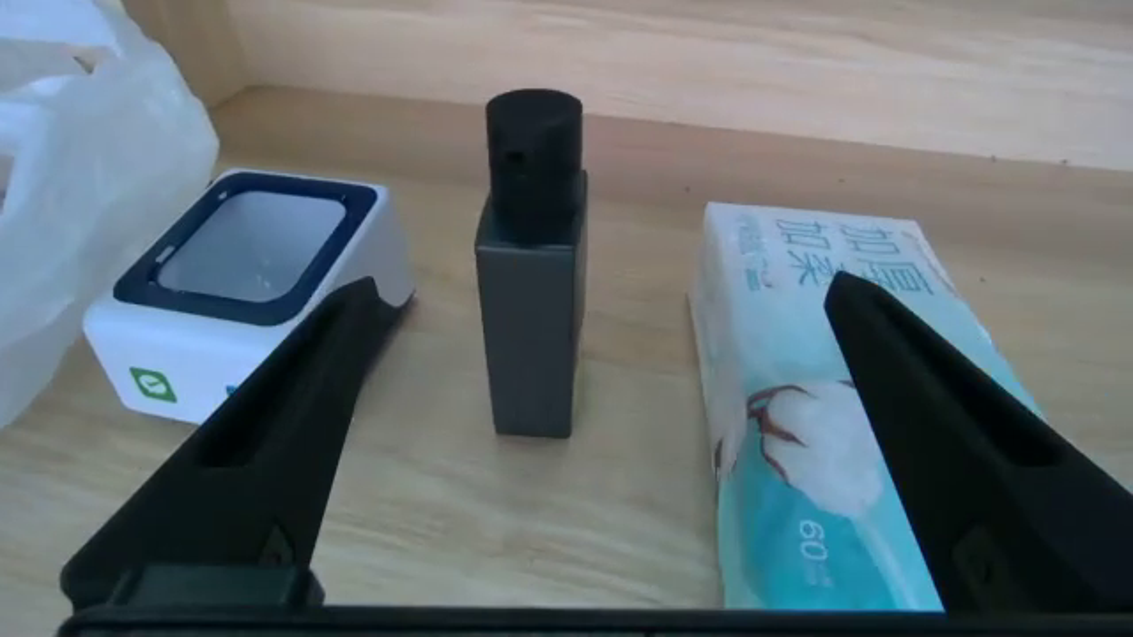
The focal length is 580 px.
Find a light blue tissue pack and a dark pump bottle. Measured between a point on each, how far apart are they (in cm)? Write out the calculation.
Light blue tissue pack: pixel (779, 354), depth: about 20.2 cm
Dark pump bottle: pixel (531, 303), depth: about 19.1 cm
Difference across the image: about 8.8 cm
Depth difference = 20.2 - 19.1 = 1.1 cm
Distance = sqrt(difference across the image^2 + depth difference^2) = sqrt(8.8^2 + 1.1^2) = 8.9 cm
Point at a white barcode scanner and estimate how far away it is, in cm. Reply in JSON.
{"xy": [248, 268], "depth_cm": 25.3}
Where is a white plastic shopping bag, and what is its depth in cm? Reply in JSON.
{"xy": [73, 211], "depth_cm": 22.8}
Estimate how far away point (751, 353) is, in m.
0.204
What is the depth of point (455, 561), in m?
0.216
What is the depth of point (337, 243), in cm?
24.7
